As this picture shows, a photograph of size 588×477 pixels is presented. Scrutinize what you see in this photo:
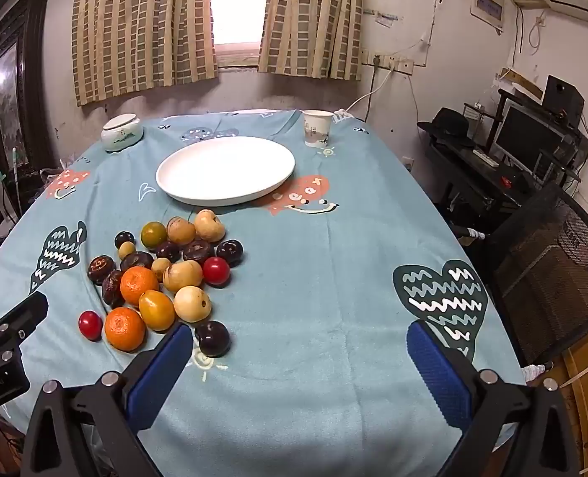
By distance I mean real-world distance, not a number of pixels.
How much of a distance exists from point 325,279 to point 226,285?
0.11 m

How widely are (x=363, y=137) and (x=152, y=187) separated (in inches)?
20.44

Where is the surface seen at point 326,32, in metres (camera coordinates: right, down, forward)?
(0.128, -0.866, 0.814)

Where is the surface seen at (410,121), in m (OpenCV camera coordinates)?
(0.645, -0.664, 1.231)

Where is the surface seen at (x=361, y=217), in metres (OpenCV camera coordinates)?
(0.102, -0.033, 0.380)

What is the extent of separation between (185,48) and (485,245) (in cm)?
142.2

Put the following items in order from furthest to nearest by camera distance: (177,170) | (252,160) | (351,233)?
(252,160)
(177,170)
(351,233)

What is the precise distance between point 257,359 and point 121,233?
25.4cm

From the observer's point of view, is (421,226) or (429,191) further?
(429,191)

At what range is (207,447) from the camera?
14.9 centimetres

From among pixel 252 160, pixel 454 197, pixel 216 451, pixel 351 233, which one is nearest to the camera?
pixel 216 451

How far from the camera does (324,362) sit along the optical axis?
218 mm

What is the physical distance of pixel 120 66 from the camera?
0.88 meters

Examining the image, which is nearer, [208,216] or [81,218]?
[208,216]

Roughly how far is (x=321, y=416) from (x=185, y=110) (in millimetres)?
1414

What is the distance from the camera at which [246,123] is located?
69.0 cm

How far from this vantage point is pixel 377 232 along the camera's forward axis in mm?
355

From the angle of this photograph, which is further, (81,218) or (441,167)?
(441,167)

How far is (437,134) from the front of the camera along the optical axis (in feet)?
3.39

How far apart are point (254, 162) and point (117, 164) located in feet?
1.17

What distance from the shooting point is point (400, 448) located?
150 millimetres

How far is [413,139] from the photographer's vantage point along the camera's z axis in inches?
51.22

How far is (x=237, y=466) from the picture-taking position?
14.0 centimetres
